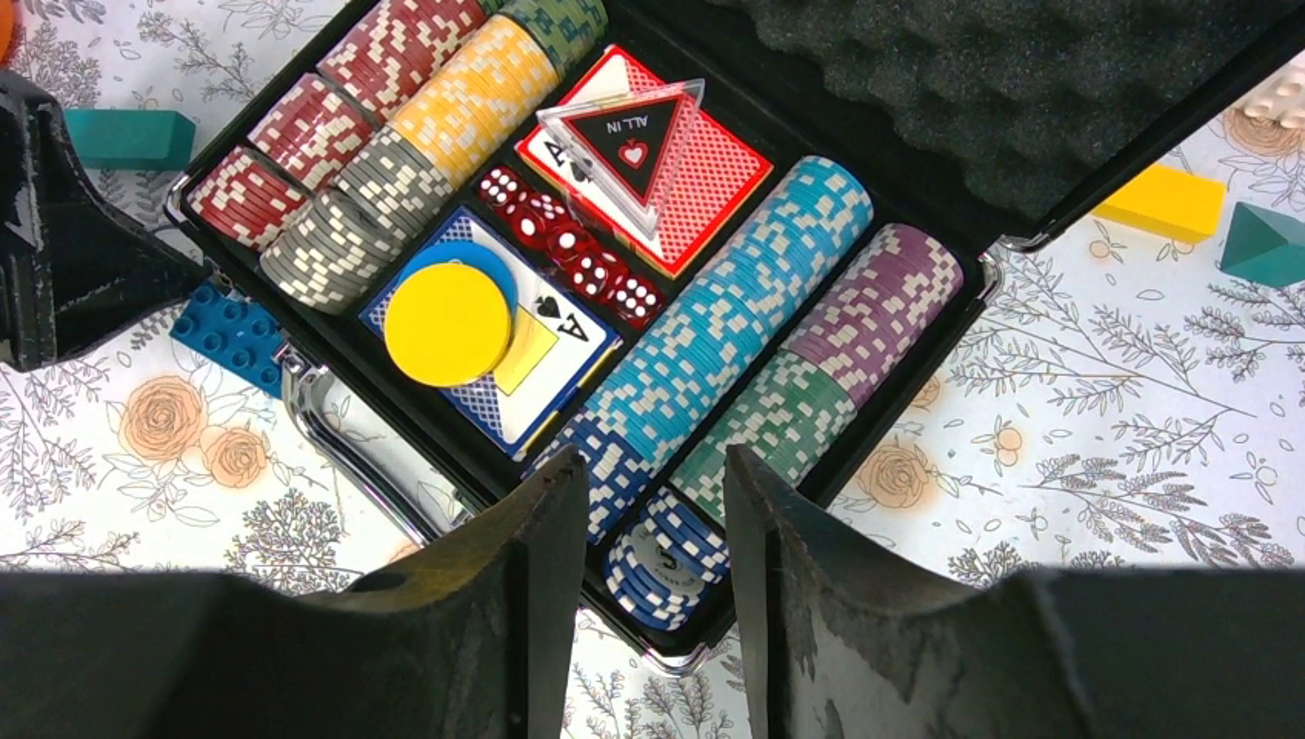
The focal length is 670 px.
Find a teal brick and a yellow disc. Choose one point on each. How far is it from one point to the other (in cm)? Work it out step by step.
Teal brick: pixel (123, 139), depth ≈ 31.3 cm
Yellow disc: pixel (447, 314), depth ≈ 26.4 cm
Gap across the image ≈ 19.2 cm
Depth gap = 31.3 − 26.4 = 4.9 cm
Distance = √(gap across the image² + depth gap²) = √(19.2² + 4.9²) = 19.8 cm
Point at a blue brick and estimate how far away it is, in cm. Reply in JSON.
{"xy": [223, 327], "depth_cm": 29.7}
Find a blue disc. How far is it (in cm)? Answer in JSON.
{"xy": [463, 253], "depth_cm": 27.4}
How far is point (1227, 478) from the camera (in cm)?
27.8
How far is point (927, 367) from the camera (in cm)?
25.6
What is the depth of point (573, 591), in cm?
12.0
